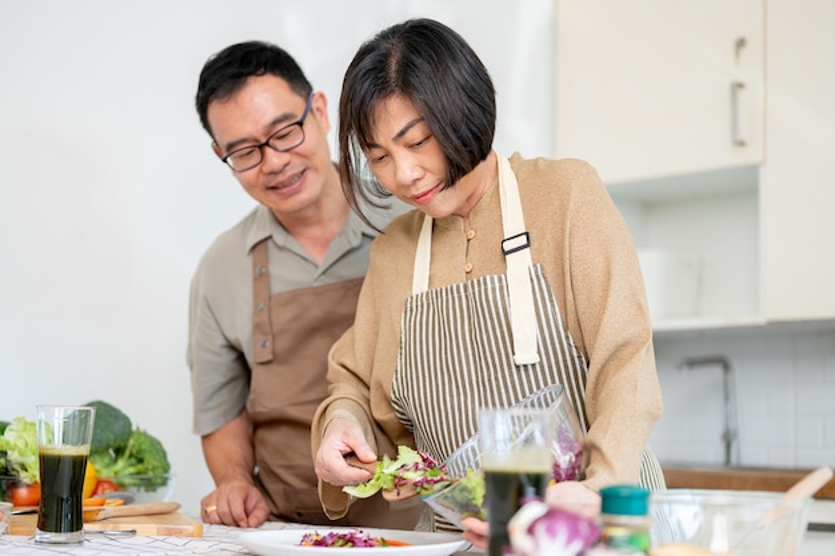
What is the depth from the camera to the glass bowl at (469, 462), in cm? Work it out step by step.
Edges: (423, 499), (583, 431)
Physical span parallel to the image plane ≈ 17.4 cm
Apparent span = √((583 - 423)² + (499 - 431)²) = 174 px
Focal length ≈ 1040 px
Depth = focal length × physical span / apparent span = 1040 × 17.4 / 174 = 104.0 cm
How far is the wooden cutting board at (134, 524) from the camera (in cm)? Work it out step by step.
Edges: (9, 525), (203, 525)
Physical span parallel to the image plane ≈ 29.2 cm
Apparent span = 203 - 9 = 194 px
Depth = focal length × physical span / apparent span = 1040 × 29.2 / 194 = 156.5 cm
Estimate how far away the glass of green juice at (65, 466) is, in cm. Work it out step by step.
Edges: (66, 406), (64, 543)
Physical span parallel to the image plane ≈ 18.1 cm
Apparent span = √((66 - 64)² + (543 - 406)²) = 137 px
Depth = focal length × physical span / apparent span = 1040 × 18.1 / 137 = 137.4 cm
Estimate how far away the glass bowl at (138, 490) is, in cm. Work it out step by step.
Edges: (104, 491), (174, 489)
Physical span parallel to the image plane ≈ 13.6 cm
Apparent span = √((174 - 104)² + (491 - 489)²) = 70 px
Depth = focal length × physical span / apparent span = 1040 × 13.6 / 70 = 202.1 cm
